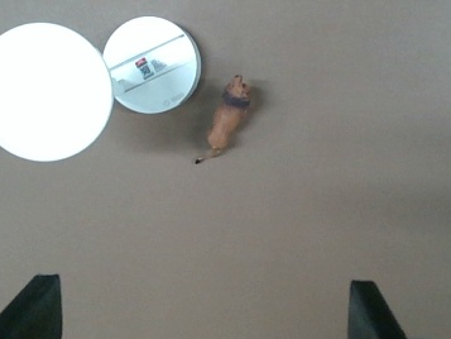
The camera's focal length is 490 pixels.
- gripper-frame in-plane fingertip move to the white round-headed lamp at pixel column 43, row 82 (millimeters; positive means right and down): [-153, -74]
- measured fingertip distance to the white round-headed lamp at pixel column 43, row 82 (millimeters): 308
